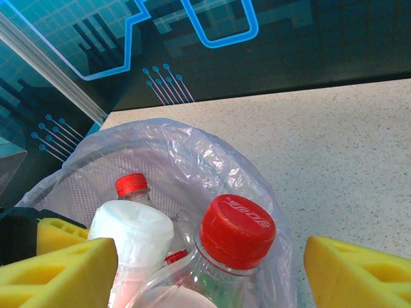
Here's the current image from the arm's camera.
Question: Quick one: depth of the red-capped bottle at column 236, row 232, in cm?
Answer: 9.7 centimetres

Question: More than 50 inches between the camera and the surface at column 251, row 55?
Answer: no

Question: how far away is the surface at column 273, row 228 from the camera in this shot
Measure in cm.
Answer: 10.2 centimetres

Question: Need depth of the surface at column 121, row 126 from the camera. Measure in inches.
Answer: 8.4 inches

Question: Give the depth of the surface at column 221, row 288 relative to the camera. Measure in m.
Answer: 0.109 metres

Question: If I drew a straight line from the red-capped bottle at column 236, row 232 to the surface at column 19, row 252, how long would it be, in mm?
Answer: 189 millimetres

